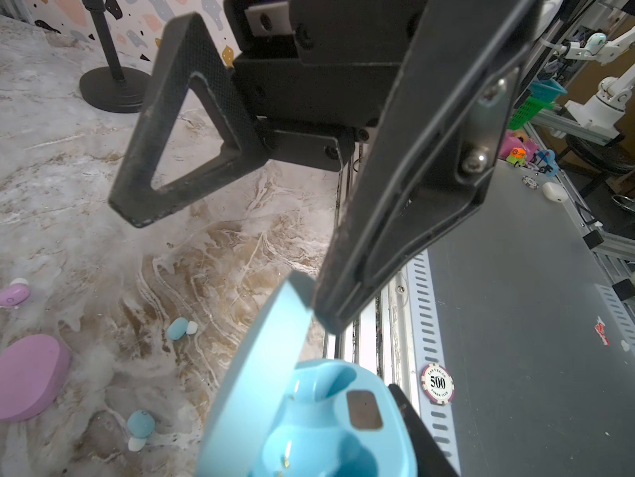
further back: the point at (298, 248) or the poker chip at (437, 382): the point at (298, 248)
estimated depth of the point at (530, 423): 0.297 m
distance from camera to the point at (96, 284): 0.289 m
